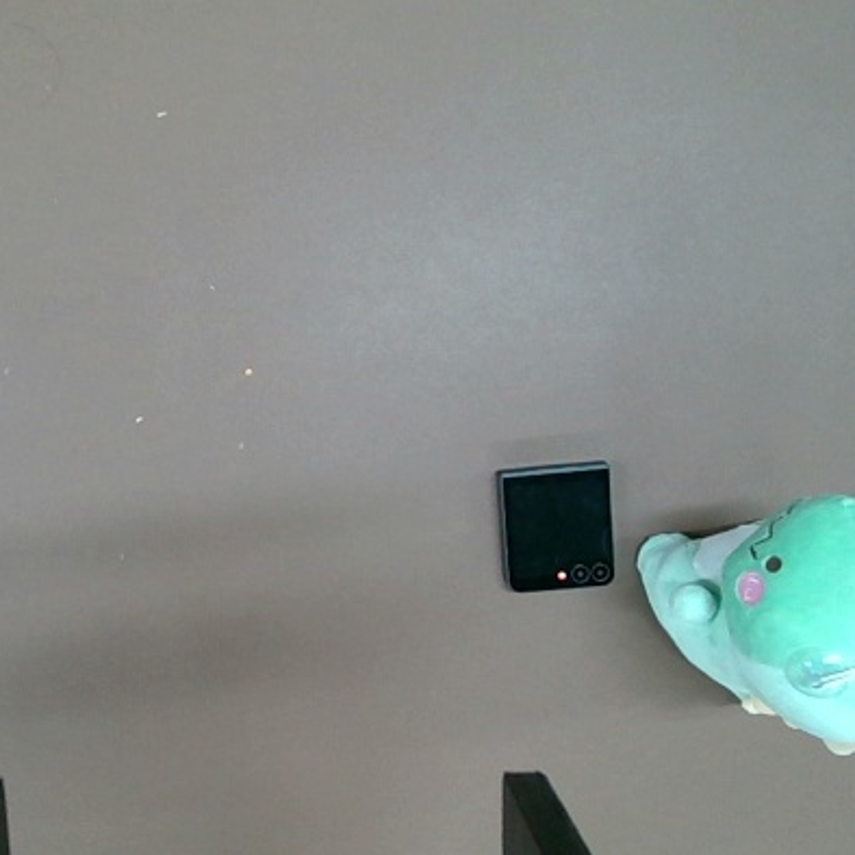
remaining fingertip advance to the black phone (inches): 15.7
